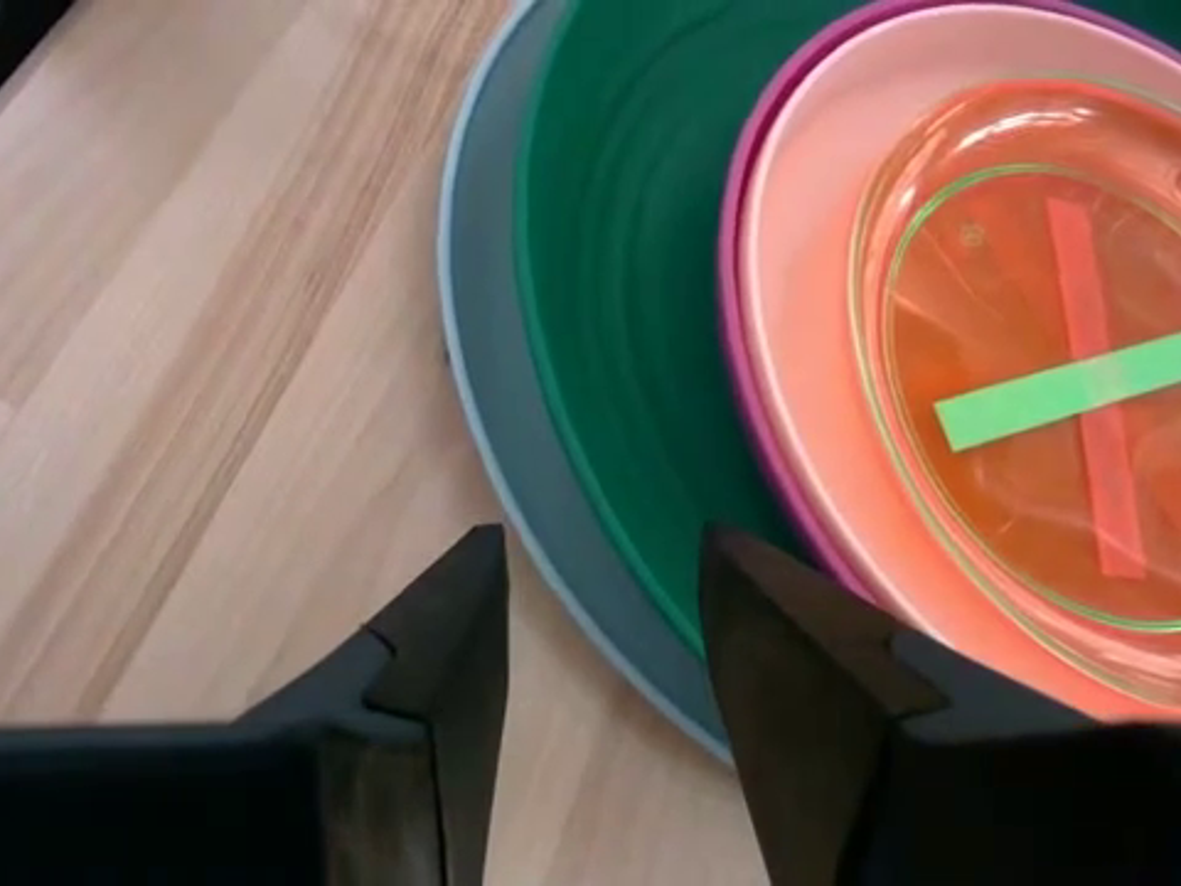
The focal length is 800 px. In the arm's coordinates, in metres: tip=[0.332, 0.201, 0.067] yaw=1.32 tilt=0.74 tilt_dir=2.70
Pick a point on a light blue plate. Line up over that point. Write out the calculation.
Light blue plate: at (471, 370)
Spot straight below the gripper: (520, 639)
Gap right in the image ~ -0.014 m
Gap up in the image ~ 0.050 m
Image right, in the arm's axes = (cos(yaw), sin(yaw)) = (cos(1.32), sin(1.32)) = (0.248, 0.969)
Image up, in the arm's axes = (-sin(yaw), cos(yaw)) = (-0.969, 0.248)
Move = gap right * image right + gap up * image up = -0.014 * (0.248, 0.969) + 0.050 * (-0.969, 0.248) = (-0.052, -0.001) m
New position = tip + move = (0.332, 0.201) + (-0.052, -0.001) = (0.280, 0.200) m
Length of the move = sqrt((-0.052)**2 + (-0.001)**2) = 0.052 m
Lined up to begin with (within 0.02 m)? 0.052 >= 0.02, so no
